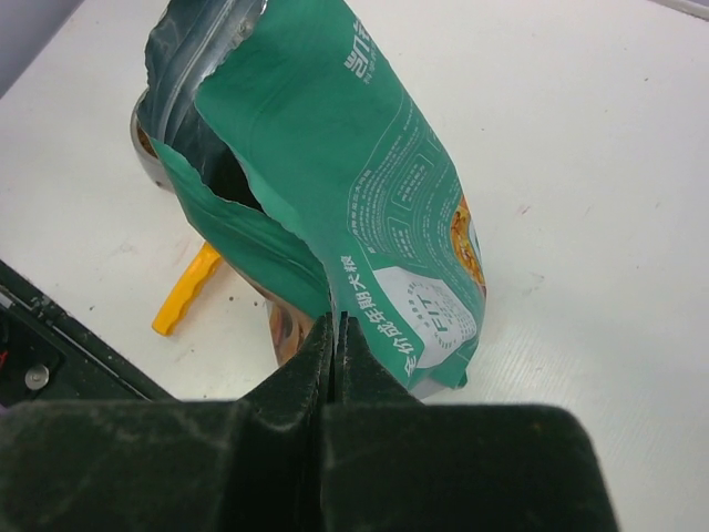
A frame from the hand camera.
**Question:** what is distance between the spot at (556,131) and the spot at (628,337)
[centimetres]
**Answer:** I get 24.2cm.

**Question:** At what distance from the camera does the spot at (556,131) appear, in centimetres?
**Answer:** Its depth is about 50.2cm.

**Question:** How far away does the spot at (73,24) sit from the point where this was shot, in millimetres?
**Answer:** It's 641mm away.

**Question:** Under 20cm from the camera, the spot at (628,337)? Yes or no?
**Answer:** no

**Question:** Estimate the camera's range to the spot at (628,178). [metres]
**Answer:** 0.477m, roughly.

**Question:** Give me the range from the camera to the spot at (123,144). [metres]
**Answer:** 0.575m.

